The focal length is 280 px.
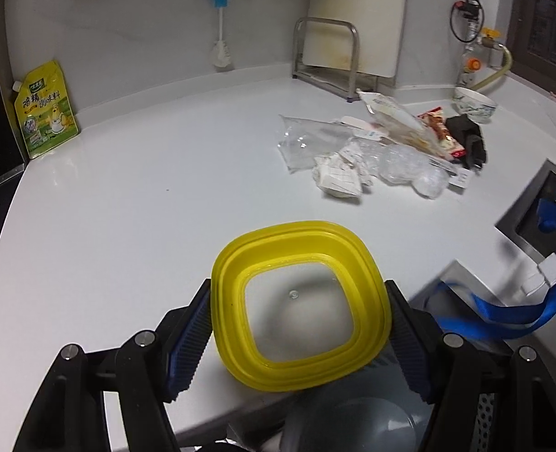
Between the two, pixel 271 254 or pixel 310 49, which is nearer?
pixel 271 254

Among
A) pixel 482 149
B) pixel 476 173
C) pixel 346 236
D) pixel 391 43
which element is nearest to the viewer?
pixel 346 236

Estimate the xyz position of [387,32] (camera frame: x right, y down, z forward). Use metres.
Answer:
(0.192, -0.349, 0.387)

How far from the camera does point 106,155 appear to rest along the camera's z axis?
0.38m

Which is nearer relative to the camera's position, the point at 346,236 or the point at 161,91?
the point at 346,236

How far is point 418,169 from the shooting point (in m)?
0.29

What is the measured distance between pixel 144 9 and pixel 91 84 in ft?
0.62

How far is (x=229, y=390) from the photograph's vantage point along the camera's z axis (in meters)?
0.16

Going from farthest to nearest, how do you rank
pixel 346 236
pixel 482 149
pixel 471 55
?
1. pixel 471 55
2. pixel 482 149
3. pixel 346 236

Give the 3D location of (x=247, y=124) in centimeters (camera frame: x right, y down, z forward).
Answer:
(-5.2, -16.7, 43.8)

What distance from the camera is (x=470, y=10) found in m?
0.41

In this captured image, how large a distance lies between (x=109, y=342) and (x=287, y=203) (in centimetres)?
21.6

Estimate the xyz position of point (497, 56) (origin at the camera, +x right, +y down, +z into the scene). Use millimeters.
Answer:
(582, -451, 465)

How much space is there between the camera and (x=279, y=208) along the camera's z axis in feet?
0.94

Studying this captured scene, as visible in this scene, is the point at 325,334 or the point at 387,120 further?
the point at 387,120

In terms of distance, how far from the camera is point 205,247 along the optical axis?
0.811 feet

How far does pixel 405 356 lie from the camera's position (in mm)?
82

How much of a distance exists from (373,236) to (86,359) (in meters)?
0.25

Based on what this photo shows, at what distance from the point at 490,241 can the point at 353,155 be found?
18.6 centimetres

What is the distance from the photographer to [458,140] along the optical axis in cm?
33.7

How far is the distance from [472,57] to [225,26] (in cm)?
61.5

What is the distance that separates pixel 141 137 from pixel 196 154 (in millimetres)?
138

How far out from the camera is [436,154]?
1.056ft
